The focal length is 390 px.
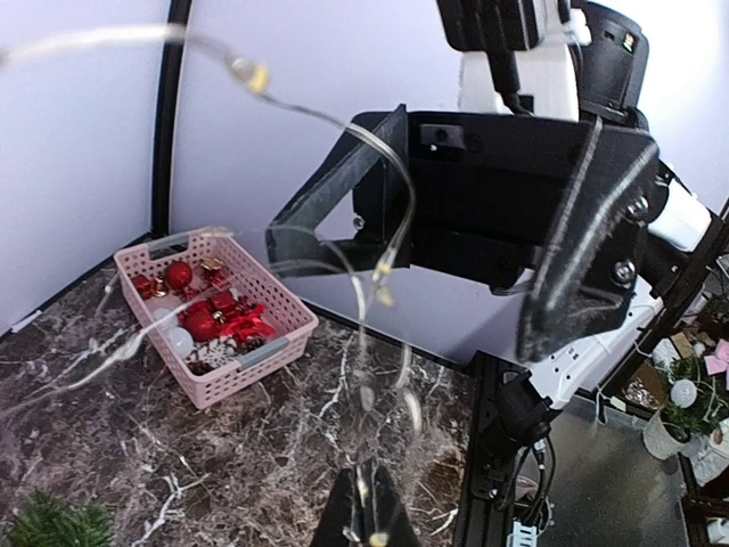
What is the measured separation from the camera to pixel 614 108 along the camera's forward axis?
16.2 centimetres

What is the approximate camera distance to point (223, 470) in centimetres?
41.5

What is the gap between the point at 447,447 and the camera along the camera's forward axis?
1.729ft

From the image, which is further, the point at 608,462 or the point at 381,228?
the point at 608,462

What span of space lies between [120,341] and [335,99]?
1.653ft

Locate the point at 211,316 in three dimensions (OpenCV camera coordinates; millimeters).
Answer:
(-217, 62, 563)

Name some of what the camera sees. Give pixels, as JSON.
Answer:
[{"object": "light string", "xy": [378, 268]}]

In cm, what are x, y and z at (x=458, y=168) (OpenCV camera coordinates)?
(3.8, -4.0, 13.8)

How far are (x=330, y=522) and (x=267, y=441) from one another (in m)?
0.447

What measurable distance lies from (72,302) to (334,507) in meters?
0.661

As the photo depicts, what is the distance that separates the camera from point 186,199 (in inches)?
30.17

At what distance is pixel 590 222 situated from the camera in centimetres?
7.8

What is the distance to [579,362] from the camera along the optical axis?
0.417 m

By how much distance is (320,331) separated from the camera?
0.664 metres

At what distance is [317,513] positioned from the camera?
1.320 feet

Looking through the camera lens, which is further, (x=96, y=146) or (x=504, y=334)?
(x=504, y=334)

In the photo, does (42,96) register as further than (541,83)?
Yes

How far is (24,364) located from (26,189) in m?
0.257
